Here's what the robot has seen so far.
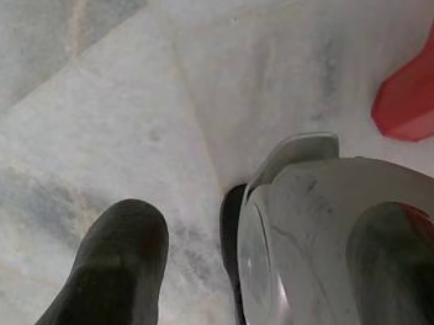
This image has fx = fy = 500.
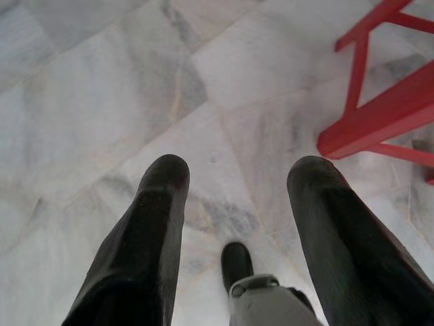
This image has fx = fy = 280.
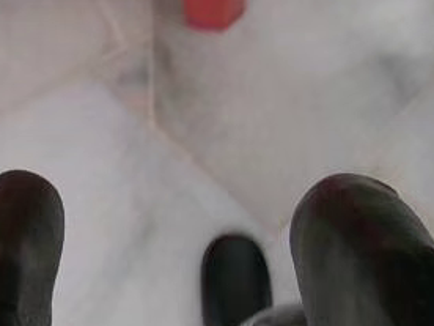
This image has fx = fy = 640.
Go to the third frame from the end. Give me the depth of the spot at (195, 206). About 609 millimeters.
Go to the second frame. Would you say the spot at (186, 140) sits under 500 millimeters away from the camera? No
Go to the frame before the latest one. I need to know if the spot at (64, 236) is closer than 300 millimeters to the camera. No
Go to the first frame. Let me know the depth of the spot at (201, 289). I'd say 601 millimeters.
